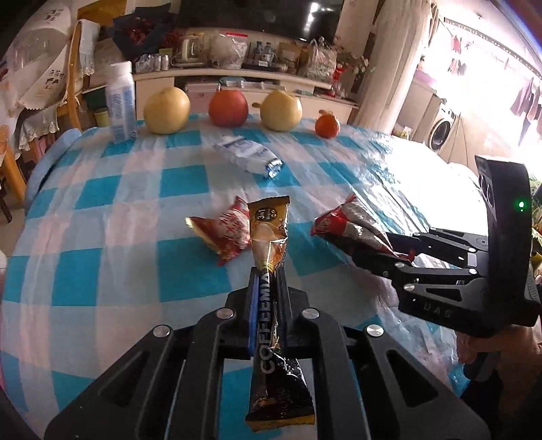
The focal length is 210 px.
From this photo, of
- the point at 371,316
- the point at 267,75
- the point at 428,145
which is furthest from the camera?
the point at 428,145

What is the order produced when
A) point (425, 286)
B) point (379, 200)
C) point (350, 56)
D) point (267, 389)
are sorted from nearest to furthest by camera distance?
point (267, 389) → point (425, 286) → point (379, 200) → point (350, 56)

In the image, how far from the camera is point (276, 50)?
3.833ft

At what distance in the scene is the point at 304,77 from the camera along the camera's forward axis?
4.049ft

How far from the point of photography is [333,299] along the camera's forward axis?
156mm

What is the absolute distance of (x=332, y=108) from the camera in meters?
1.45

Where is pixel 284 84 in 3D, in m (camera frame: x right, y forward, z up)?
(0.119, 1.230, 0.964)

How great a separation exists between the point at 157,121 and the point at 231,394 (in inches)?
13.68

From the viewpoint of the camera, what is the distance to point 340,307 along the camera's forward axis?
15.1 centimetres

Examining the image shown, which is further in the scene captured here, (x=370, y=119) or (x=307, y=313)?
(x=370, y=119)

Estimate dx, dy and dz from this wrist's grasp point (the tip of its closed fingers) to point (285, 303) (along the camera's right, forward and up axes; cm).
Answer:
(0.8, -4.3, -0.2)

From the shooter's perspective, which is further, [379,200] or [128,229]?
[379,200]

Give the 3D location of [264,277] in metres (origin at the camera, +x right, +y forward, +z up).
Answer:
(-0.002, 0.113, -0.031)

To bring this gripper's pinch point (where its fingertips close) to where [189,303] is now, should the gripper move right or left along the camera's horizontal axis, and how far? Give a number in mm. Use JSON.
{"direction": "left", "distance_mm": 56}

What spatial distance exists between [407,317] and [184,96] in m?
0.42

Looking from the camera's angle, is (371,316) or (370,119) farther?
(370,119)

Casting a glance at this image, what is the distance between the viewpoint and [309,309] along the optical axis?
0.08 meters

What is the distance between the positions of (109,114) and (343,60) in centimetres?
183.0

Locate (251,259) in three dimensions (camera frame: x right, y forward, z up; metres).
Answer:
(-0.013, 0.169, -0.031)

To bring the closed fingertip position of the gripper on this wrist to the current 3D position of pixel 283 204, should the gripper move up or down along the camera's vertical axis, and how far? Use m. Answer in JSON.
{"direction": "up", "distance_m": 0.047}

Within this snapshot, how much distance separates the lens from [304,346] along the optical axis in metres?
0.07

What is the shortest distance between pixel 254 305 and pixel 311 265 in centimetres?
9.9

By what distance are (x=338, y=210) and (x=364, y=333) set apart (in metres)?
0.13

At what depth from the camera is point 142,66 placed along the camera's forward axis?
2.494 feet

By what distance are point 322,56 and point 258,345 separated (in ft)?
5.46

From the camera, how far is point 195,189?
21.5 cm

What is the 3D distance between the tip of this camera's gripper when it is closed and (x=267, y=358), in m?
0.06
